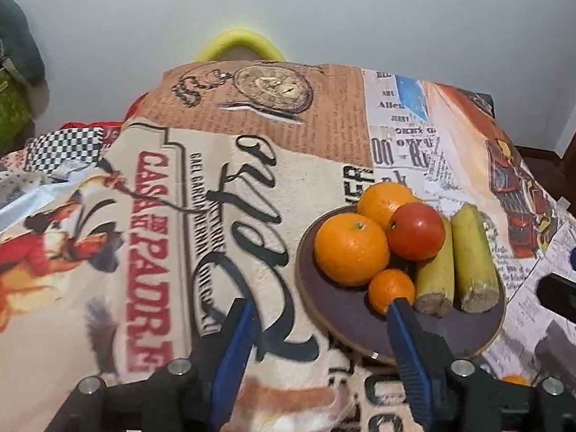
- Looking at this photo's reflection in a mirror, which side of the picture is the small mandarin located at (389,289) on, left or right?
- left
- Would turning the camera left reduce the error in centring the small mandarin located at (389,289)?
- no
